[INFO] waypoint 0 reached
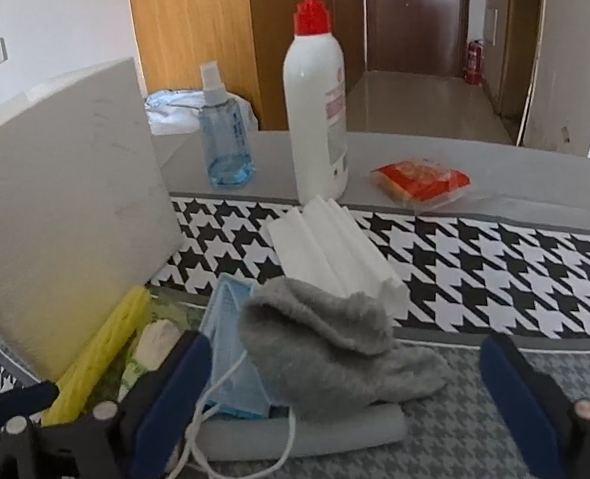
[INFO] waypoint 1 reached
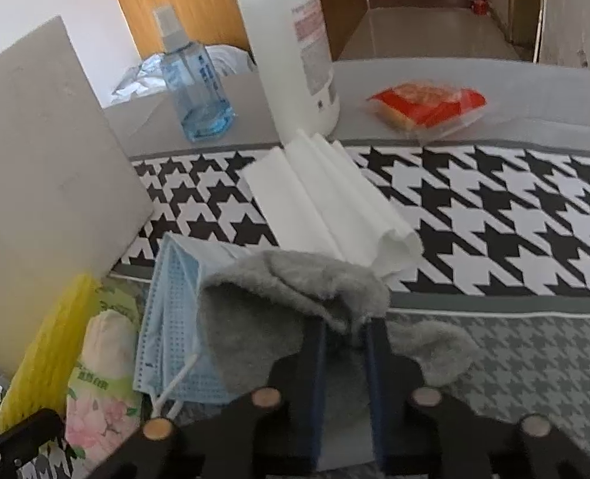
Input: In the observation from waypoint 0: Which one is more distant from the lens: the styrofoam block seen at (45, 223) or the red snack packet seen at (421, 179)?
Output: the red snack packet
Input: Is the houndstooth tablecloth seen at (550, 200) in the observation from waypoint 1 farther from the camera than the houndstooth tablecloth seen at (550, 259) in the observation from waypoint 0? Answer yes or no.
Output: no
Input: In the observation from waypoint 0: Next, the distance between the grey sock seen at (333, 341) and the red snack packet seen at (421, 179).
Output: 192 millimetres
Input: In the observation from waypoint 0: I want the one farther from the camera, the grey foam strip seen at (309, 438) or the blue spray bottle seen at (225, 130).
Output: the blue spray bottle
